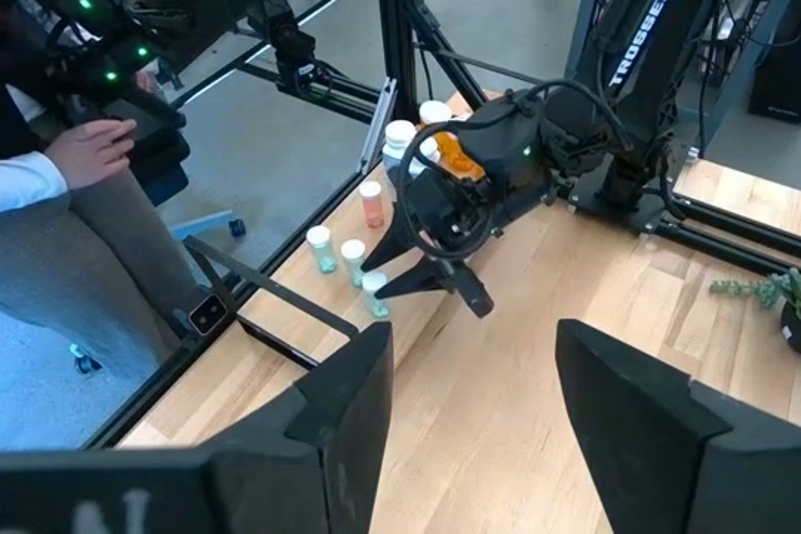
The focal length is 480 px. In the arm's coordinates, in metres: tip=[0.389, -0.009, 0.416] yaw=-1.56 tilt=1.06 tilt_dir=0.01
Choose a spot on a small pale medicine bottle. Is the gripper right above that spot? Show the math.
Small pale medicine bottle: pixel (374, 279)
Where the gripper would land: below the picture
Error right in the picture ≈ -0.075 m
Error up in the picture ≈ 0.260 m
Picture right, in the arm's axes = (cos(yaw), sin(yaw)) = (cos(-1.56), sin(-1.56)) = (0.011, -1.000)
Picture up, in the arm's axes = (-sin(yaw), cos(yaw)) = (1.000, 0.011)
Move = error right * picture right + error up * picture up = -0.075 * (0.011, -1.000) + 0.260 * (1.000, 0.011) = (0.259, 0.078) m
Target = tip + move = (0.389, -0.009) + (0.259, 0.078) = (0.648, 0.069) m
Distance to move = sqrt(0.259^2 + 0.078^2) = 0.270 m
Lined up (within 0.02 m)? 0.270 >= 0.02, so no
